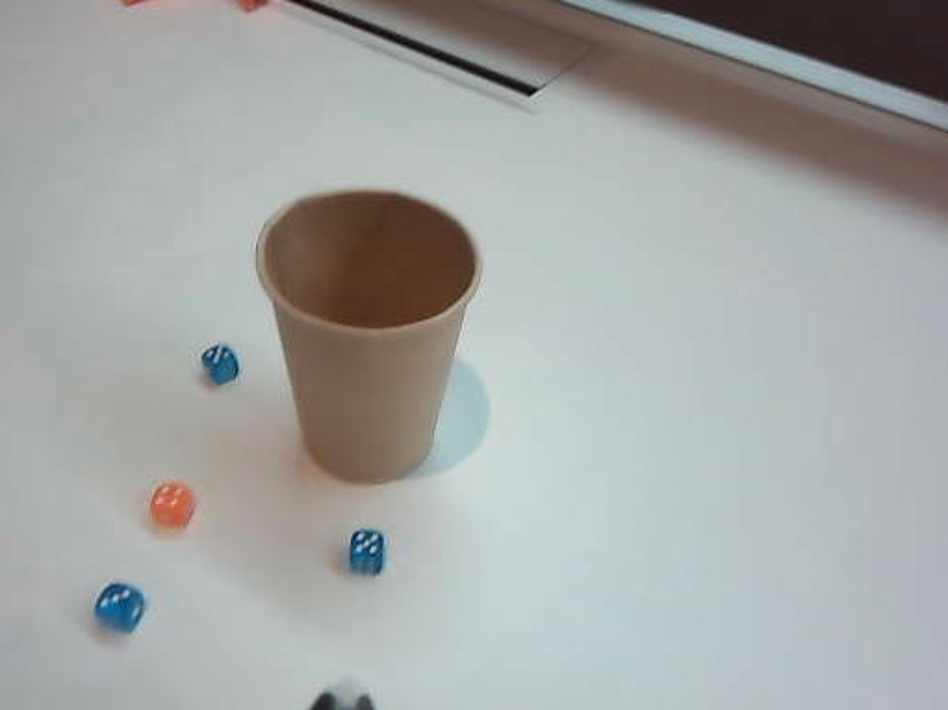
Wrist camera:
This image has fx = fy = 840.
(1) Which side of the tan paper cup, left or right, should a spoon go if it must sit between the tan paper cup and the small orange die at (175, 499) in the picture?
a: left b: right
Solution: a
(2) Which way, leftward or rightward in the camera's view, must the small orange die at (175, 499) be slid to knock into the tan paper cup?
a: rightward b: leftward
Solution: a
